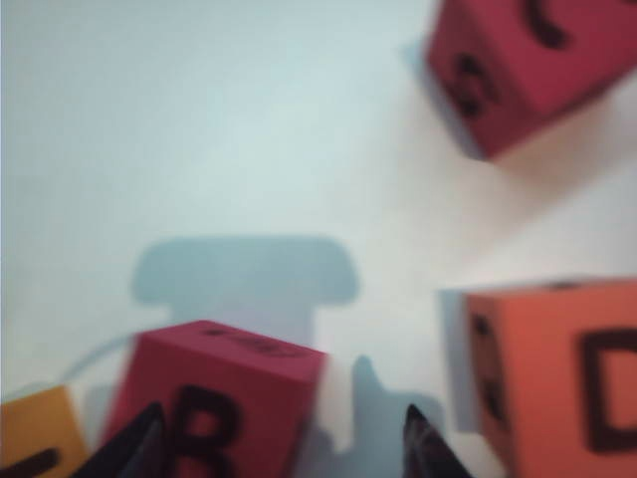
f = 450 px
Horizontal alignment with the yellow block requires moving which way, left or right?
Left.
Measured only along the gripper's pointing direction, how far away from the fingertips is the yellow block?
39 mm.
